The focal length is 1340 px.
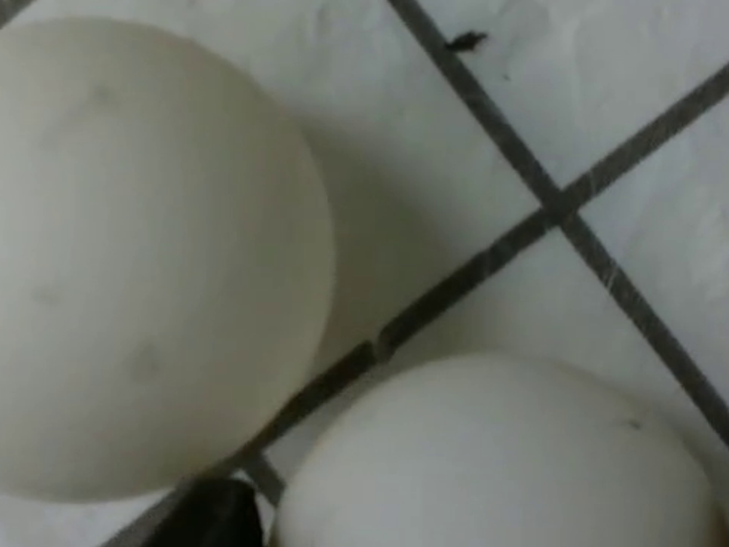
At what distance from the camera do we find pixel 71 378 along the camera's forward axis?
0.100 metres

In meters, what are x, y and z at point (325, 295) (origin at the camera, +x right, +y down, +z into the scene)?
(-0.003, 0.002, 0.114)

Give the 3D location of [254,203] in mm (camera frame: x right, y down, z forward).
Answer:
(-9, -5, 105)

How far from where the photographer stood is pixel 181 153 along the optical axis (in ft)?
0.334

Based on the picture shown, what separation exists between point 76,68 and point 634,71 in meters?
0.054

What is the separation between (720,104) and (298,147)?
0.043 metres

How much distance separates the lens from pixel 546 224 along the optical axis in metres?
0.130

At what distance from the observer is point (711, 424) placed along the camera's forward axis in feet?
0.429

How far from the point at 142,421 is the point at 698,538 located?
0.044m

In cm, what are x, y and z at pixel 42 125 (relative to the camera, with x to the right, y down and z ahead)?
(-2.3, -1.1, 10.0)

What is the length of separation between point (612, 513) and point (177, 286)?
3.7cm

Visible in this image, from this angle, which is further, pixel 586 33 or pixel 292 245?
pixel 586 33

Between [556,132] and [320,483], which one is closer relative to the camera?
[320,483]

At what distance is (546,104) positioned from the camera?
12.9 cm

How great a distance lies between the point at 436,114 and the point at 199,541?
48 millimetres

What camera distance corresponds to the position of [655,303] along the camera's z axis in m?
0.130

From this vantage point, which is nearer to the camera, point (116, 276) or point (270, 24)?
point (116, 276)

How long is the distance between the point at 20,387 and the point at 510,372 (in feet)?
0.126

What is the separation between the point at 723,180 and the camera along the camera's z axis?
12.8cm

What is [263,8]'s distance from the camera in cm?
13.0

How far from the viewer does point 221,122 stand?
0.344ft
